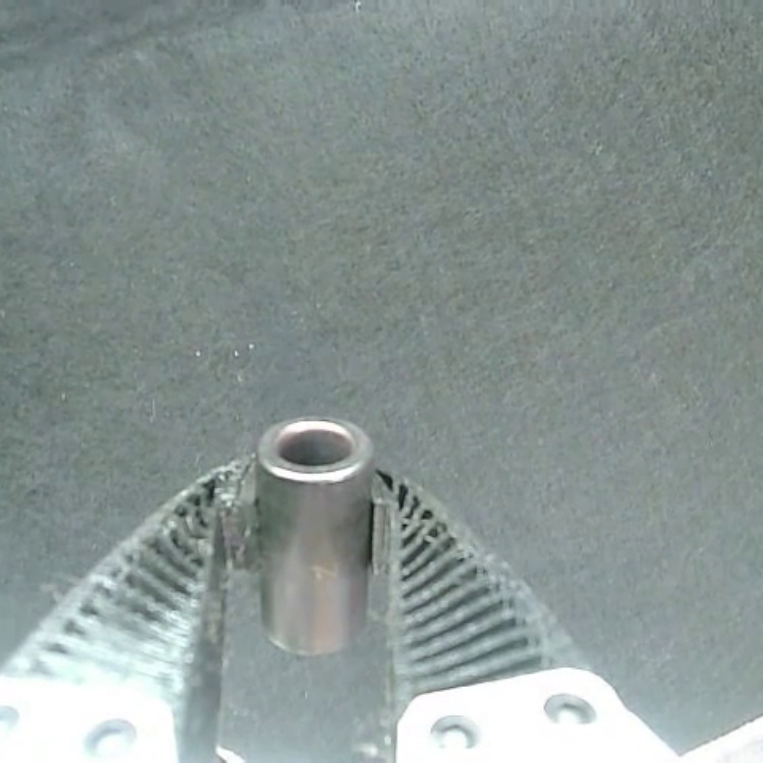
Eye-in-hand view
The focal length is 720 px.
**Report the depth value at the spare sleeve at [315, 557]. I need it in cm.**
About 12.1 centimeters.

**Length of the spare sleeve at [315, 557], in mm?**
Probably 42 millimeters.

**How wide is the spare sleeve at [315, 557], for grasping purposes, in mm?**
Approximately 20 millimeters.

